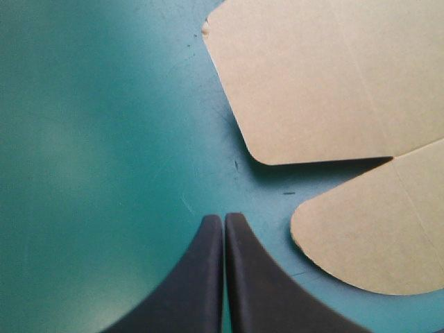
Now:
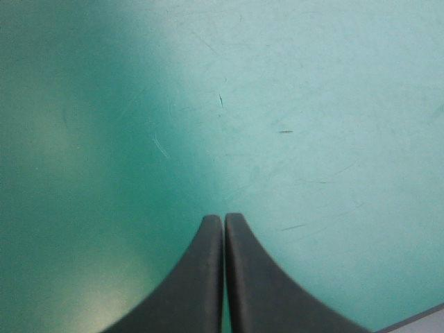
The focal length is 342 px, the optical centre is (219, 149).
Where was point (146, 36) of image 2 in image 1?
[175, 110]
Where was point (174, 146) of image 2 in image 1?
[198, 203]
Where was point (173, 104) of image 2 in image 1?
[197, 167]
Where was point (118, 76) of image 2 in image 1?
[153, 143]
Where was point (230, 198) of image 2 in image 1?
hidden
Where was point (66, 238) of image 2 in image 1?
[110, 280]
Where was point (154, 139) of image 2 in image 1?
[181, 197]
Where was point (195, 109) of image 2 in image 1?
[215, 172]
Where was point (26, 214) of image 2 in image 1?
[76, 258]
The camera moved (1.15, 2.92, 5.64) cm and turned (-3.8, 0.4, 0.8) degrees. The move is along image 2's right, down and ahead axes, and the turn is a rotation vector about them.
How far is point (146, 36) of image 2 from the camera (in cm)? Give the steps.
In image 1: (175, 110)
Lens distortion: small
With the camera's turn undone = (175, 110) rotated by (3.8, -0.4, -0.8) degrees = (171, 87)
Disparity in y = 87 − 36 = 51 px
Pixels from centre = 87 − 149 = -62 px
Depth = (focal length × move down − pixels from centre × move ahead) / disparity = (342 × 2.92 − (-62) × 5.64) / 51 = (998.64 − (-349.68)) / 51 = 1348.32 / 51 = 26.4 cm
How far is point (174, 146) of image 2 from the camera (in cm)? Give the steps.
In image 1: (198, 203)
Lens distortion: small
With the camera's turn undone = (198, 203) rotated by (3.8, -0.4, -0.8) degrees = (196, 180)
Disparity in y = 180 − 146 = 34 px
Pixels from centre = 180 − 149 = 31 px
Depth = (focal length × move down − pixels from centre × move ahead) / disparity = (342 × 2.92 − 31 × 5.64) / 34 = (998.64 − 174.84) / 34 = 823.8 / 34 = 24.2 cm
